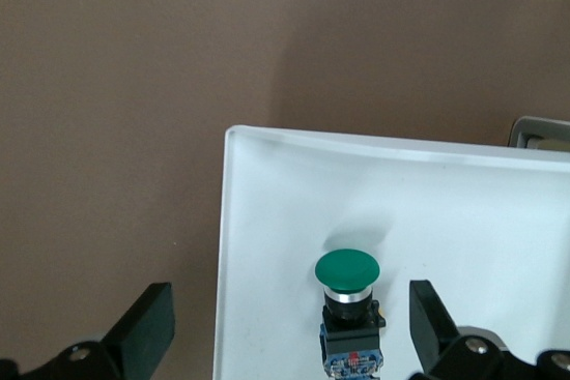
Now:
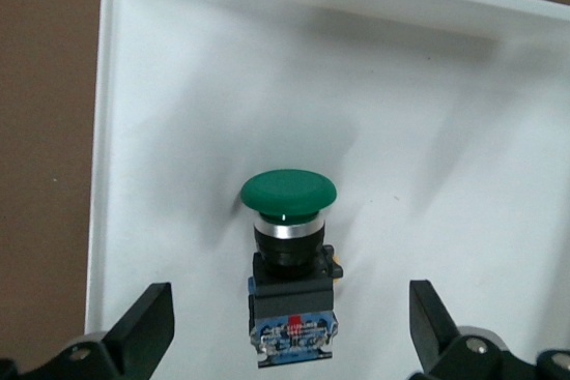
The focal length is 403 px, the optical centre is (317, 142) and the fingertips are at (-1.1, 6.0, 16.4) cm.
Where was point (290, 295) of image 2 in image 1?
[350, 339]
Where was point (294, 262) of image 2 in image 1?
[352, 317]
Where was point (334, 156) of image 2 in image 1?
[377, 240]
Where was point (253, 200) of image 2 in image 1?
[323, 276]
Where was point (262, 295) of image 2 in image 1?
[331, 339]
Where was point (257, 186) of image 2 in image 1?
[325, 266]
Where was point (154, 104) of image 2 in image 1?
[256, 210]
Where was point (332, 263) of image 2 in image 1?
[378, 315]
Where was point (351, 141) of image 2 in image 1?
[389, 229]
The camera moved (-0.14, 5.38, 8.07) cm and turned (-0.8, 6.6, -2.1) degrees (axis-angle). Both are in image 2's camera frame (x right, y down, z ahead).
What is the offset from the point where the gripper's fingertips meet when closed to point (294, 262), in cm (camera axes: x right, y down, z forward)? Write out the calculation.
Same point in image 1: (352, 317)
Lens distortion: small
Corrected for the turn = (352, 317) rotated by (0.8, -6.6, 2.1) degrees = (299, 310)
Disparity in y = 310 - 262 = 48 px
Pixels from centre = 310 - 142 = 168 px
Depth = (focal length * move down - pixels from centre * move ahead) / disparity = (403 * 5.38 - 168 * 8.07) / 48 = (2168.14 - 1355.76) / 48 = 812.38 / 48 = 16.9 cm
Right of the camera = (x - centre x) * depth / focal length = (294 - 317) * 16.9 / 403 = -1.0 cm
Down from the camera = (y - centre y) * depth / focal length = (262 - 142) * 16.9 / 403 = 5.0 cm
From the fingertips = (right, down, depth) - fingertips = (-1.0, 5.0, 16.9) - (-1.1, 6.0, 16.4) = (0.1, -1.0, 0.5) cm
If I closed now, would that point be between the fingertips? maybe
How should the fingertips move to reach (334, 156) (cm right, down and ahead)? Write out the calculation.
Same point in image 1: (377, 240)
Lens distortion: small
Corrected for the turn = (377, 240) rotated by (0.8, -6.6, 2.1) degrees = (327, 234)
Disparity in y = 234 - 156 = 78 px
Pixels from centre = 234 - 142 = 92 px
Depth = (focal length * move down - pixels from centre * move ahead) / disparity = (403 * 5.38 - 92 * 8.07) / 78 = (2168.14 - 742.44) / 78 = 1425.7 / 78 = 18.3 cm
Right of the camera = (x - centre x) * depth / focal length = (334 - 317) * 18.3 / 403 = 0.8 cm
Down from the camera = (y - centre y) * depth / focal length = (156 - 142) * 18.3 / 403 = 0.6 cm
From the fingertips = (right, down, depth) - fingertips = (0.8, 0.6, 18.3) - (-1.1, 6.0, 16.4) = (1.9, -5.4, 1.9) cm
If I closed now, would that point be between the fingertips? no
